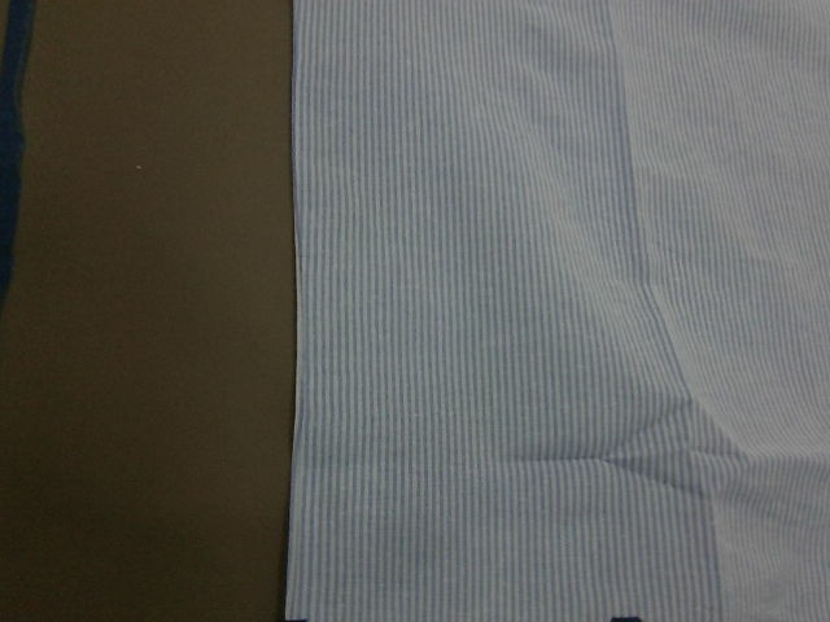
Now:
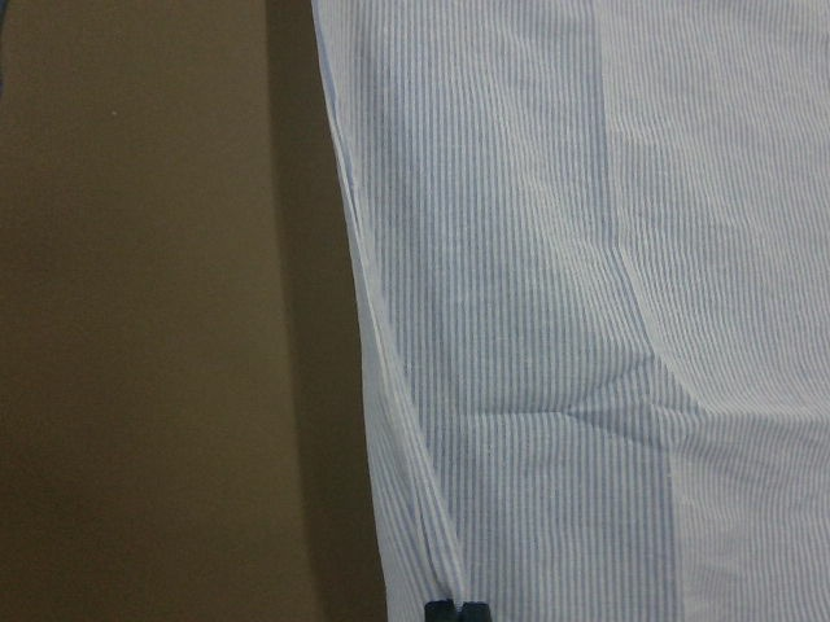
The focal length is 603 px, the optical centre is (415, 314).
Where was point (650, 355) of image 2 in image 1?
[688, 399]
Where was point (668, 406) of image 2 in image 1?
[708, 451]
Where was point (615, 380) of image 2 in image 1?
[653, 425]
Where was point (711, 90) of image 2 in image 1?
[736, 119]
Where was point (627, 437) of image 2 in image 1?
[667, 484]
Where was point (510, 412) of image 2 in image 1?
[547, 460]
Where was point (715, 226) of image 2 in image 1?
[746, 259]
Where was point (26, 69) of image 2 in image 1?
[44, 121]
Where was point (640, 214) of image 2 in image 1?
[670, 250]
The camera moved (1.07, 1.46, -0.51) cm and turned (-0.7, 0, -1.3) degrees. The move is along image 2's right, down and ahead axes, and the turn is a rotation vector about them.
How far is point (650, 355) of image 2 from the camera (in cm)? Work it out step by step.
In image 1: (688, 399)
Lens distortion: small
With the camera's turn undone = (688, 399) rotated by (0.7, 0, 1.3) degrees = (686, 398)
Disparity in y = 398 - 355 = 43 px
Pixels from centre = 398 - 314 = 84 px
Depth = (focal length * move down - pixels from centre * move ahead) / disparity = (603 * 1.46 - 84 * (-0.51)) / 43 = (880.38 - (-42.84)) / 43 = 923.22 / 43 = 21.5 cm
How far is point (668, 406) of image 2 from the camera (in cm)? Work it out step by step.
In image 1: (708, 451)
Lens distortion: small
With the camera's turn undone = (708, 451) rotated by (0.7, 0, 1.3) degrees = (704, 450)
Disparity in y = 450 - 406 = 44 px
Pixels from centre = 450 - 314 = 136 px
Depth = (focal length * move down - pixels from centre * move ahead) / disparity = (603 * 1.46 - 136 * (-0.51)) / 44 = (880.38 - (-69.36)) / 44 = 949.74 / 44 = 21.6 cm
